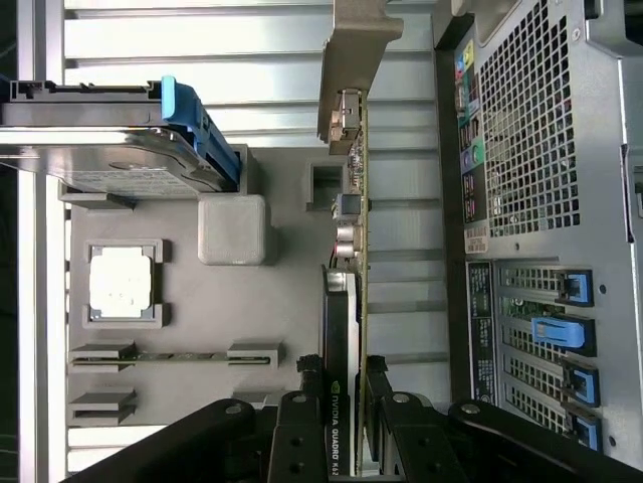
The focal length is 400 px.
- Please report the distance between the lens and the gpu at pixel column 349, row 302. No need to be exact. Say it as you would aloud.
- Fourteen centimetres.
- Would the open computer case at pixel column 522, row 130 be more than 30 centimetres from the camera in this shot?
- No.
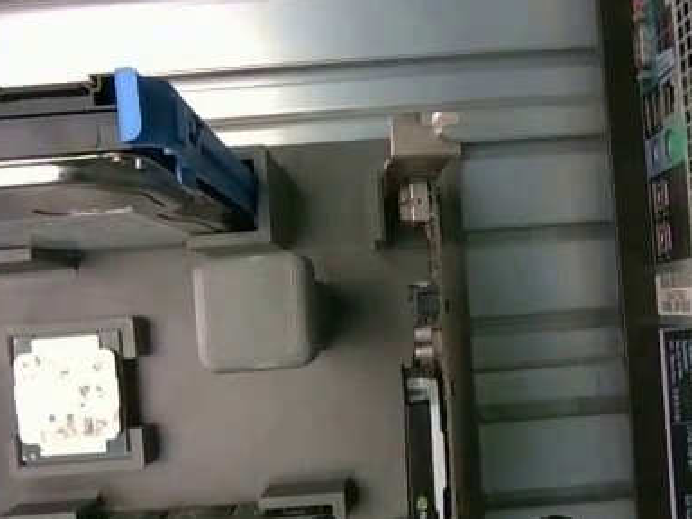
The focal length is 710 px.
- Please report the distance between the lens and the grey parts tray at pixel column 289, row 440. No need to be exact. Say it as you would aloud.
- Thirty-one centimetres.
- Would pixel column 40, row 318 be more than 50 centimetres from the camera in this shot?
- No.
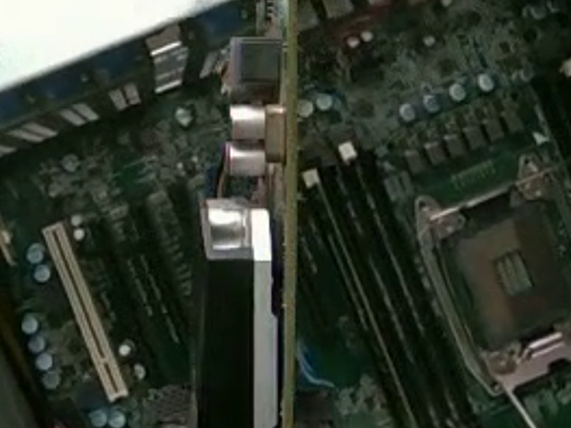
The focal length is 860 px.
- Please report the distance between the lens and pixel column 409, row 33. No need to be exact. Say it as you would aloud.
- Forty-two centimetres.
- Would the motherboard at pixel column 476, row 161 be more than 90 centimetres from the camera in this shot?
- No.
